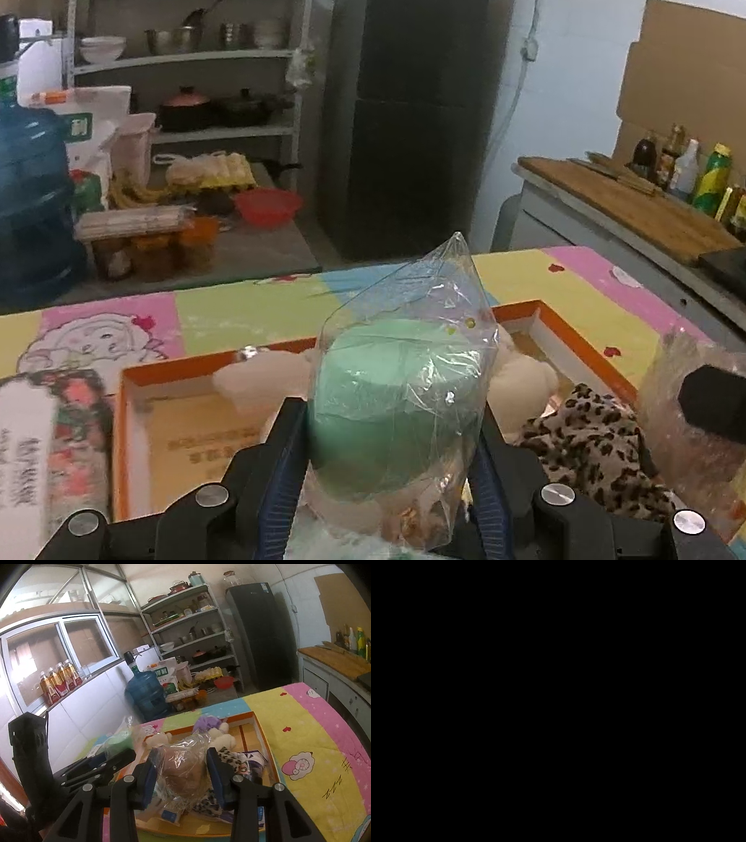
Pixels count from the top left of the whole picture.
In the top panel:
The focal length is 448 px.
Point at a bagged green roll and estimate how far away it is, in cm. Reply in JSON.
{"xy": [395, 415], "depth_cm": 8.8}
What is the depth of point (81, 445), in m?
0.152
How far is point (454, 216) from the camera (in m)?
2.237
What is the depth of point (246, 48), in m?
1.742
